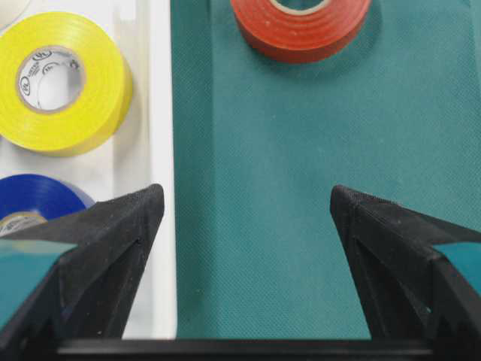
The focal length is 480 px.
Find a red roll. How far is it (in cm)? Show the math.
Pixel: (301, 27)
Edge pixels: (243, 31), (357, 31)
Size in the image = 357 - 243 = 114 px
Actual size ≈ 5.8 cm
Distance from the camera = focal length * actual size / size in the image = 480 * 5.8 / 114 = 24.4 cm
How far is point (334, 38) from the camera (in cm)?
23.7
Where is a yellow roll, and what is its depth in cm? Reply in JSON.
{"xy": [59, 83], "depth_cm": 26.5}
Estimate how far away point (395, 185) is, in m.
0.241
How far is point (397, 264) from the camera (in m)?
0.107
